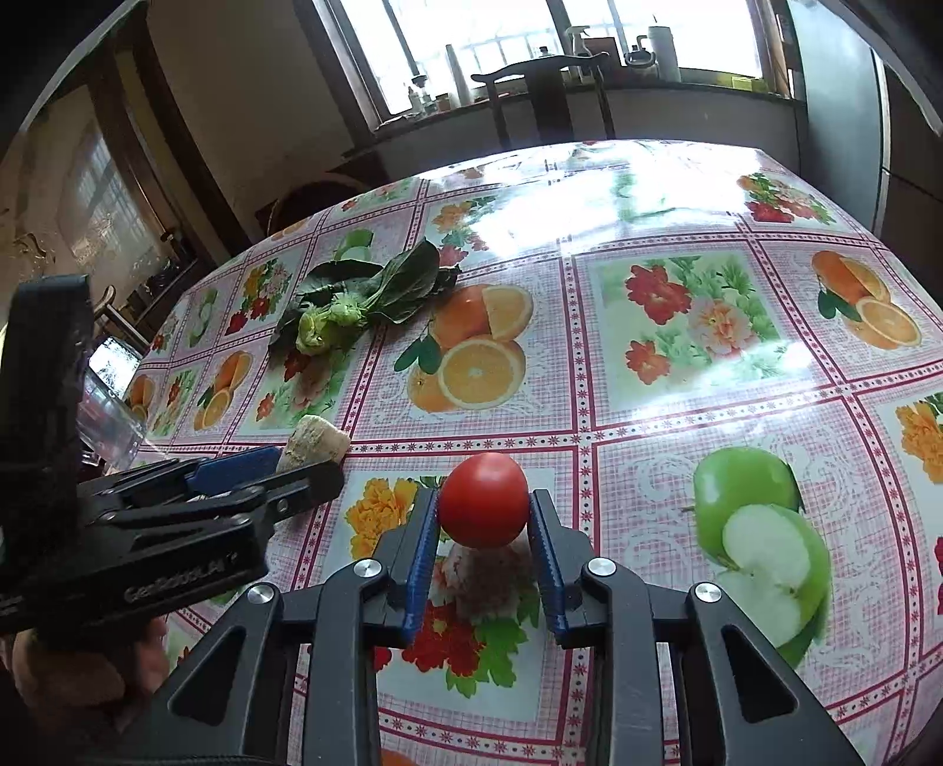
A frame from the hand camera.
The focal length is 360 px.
Query: Towing the red tomato at (482, 498) and the orange at (508, 304) away from the lens together, is the orange at (508, 304) the trailing one?
Result: No.
Query: First claim: the orange at (508, 304) is not nearer the camera than the red tomato at (482, 498). Second claim: the red tomato at (482, 498) is not nearer the camera than the orange at (508, 304). Which is accurate, the second claim or the first claim?
Result: The first claim.
Query: With pixel rows counted downward from the top edge, which has the smaller row number, the red tomato at (482, 498) or the orange at (508, 304)?
Result: The orange.
